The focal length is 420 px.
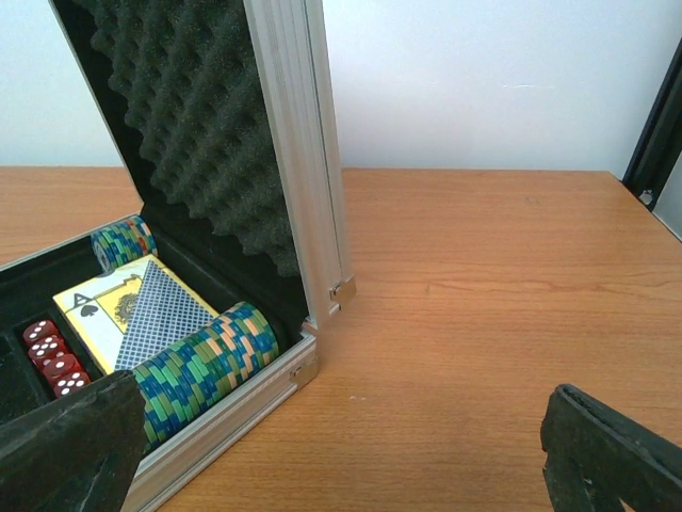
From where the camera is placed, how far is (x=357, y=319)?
27.3cm

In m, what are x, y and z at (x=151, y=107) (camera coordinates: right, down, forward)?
(-0.112, -0.087, 0.246)

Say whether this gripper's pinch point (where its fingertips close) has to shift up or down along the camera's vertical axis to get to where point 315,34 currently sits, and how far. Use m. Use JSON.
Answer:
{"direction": "up", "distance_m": 0.110}

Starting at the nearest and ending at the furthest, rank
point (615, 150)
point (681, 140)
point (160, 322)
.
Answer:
1. point (160, 322)
2. point (681, 140)
3. point (615, 150)

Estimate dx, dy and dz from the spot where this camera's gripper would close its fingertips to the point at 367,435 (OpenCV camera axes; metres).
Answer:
(0.012, 0.058, 0.112)

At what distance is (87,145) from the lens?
1.648 ft

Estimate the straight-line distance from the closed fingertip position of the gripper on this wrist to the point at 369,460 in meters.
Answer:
0.121

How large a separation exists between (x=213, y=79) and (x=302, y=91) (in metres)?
0.056

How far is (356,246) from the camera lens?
340mm

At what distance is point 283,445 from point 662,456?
173 millimetres

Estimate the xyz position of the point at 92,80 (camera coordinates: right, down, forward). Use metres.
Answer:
(-0.162, -0.113, 0.269)

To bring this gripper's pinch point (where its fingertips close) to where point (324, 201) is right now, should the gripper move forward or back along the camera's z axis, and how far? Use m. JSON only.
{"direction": "forward", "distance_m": 0.089}

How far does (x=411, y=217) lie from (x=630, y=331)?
18.5cm

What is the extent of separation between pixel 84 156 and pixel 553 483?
58.1cm

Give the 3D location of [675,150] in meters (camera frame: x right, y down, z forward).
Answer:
(0.338, -0.104, 0.417)

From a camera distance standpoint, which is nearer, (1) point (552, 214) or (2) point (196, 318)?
(2) point (196, 318)

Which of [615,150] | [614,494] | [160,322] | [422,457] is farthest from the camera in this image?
[615,150]

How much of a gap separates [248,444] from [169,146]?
18.1cm

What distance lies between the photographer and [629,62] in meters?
0.395

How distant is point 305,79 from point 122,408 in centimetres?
12.0

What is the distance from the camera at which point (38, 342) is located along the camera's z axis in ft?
0.777

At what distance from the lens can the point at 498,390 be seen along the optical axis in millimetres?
226

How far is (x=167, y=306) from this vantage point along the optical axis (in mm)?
248

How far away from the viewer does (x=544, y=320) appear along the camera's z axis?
267 mm

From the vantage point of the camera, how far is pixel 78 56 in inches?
10.22

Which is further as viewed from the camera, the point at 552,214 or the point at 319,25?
the point at 552,214

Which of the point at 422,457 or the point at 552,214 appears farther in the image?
the point at 552,214
